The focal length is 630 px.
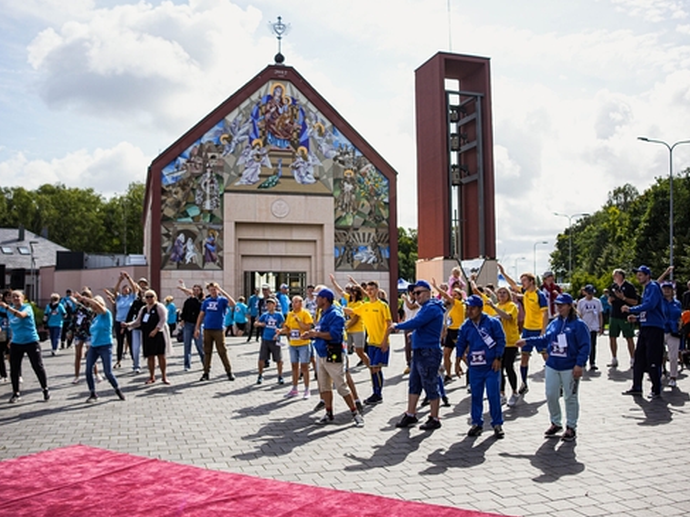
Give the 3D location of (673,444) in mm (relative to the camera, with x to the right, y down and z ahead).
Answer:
(3899, 2212, 7853)

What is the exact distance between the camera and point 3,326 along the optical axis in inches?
542

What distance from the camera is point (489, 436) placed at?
8305mm

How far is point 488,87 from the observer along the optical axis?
34.8 m

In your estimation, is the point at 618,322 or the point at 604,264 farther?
the point at 604,264

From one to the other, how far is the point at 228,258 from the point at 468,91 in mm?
16012

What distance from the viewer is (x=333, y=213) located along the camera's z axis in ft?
117

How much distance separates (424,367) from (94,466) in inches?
172

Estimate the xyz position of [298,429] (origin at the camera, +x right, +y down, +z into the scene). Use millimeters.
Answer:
(-644, 2344, 8633)

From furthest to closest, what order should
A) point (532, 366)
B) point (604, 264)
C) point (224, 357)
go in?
point (604, 264)
point (532, 366)
point (224, 357)

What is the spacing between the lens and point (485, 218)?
34621 millimetres

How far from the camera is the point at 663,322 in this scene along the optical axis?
1122 centimetres

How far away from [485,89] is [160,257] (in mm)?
19337

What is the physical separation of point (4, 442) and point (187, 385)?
5.22m

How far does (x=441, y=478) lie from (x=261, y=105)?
3102cm

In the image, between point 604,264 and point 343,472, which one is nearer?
point 343,472

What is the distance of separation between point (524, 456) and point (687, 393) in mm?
6166

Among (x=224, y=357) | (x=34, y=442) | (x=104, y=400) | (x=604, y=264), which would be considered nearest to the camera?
(x=34, y=442)

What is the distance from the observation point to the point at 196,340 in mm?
16772

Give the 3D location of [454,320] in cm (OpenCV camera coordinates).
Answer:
(216, 125, 1288)

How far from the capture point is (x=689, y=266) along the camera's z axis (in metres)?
44.7

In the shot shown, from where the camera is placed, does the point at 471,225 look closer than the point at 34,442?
No

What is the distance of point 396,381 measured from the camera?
1374 centimetres
